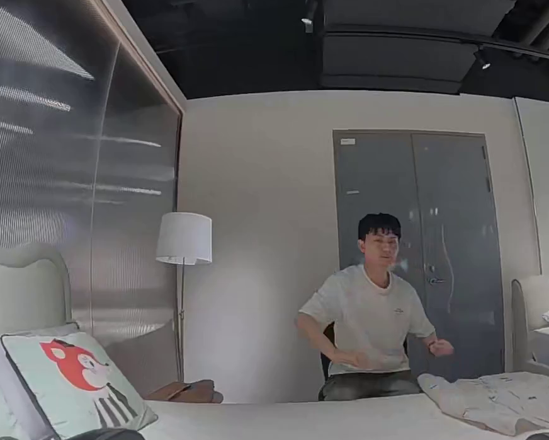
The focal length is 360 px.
(1) depth of the spot at pixel (172, 96)
Solution: 2.98m.
(2) So is the spot at pixel (512, 176) further from the camera than 1.4m, would you say? Yes or no?
Solution: yes
(3) Looking at this photo, would you say the spot at pixel (532, 225) is nearer to the camera than the spot at pixel (262, 40)? Yes or no?
Solution: yes
(4) Camera-to-spot at pixel (153, 295) range?
Solution: Depth: 2.47m.
(5) Quick one: depth of the spot at pixel (335, 46)?
Solution: It's about 2.59m away.
